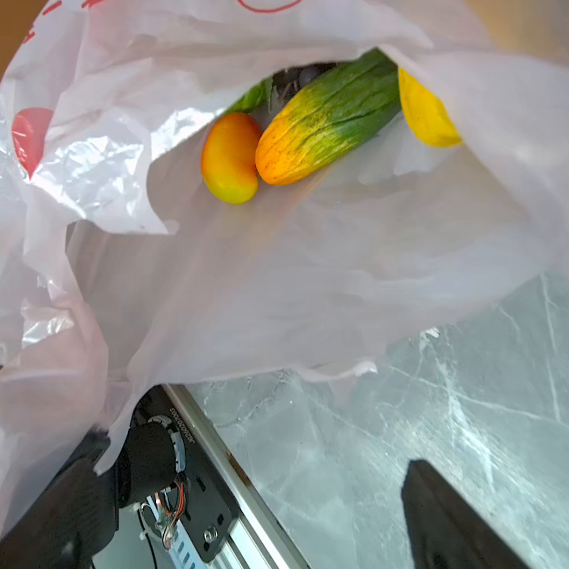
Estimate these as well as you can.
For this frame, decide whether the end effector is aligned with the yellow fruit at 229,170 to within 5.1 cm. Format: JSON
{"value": true}
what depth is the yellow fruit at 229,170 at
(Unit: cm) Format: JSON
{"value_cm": 28.8}
